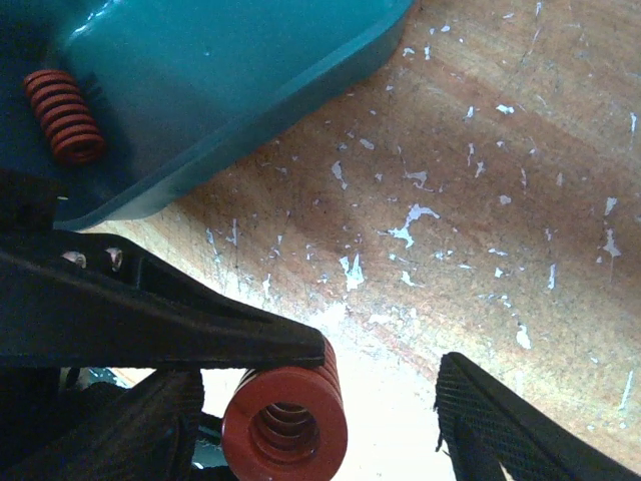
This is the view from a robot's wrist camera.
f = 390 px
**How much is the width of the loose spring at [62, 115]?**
2.9 centimetres, roughly.

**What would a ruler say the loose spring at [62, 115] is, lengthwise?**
About 5.8 centimetres.

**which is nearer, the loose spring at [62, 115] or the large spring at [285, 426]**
The large spring is closer to the camera.

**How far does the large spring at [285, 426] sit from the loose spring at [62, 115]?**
It's about 22.8 centimetres.

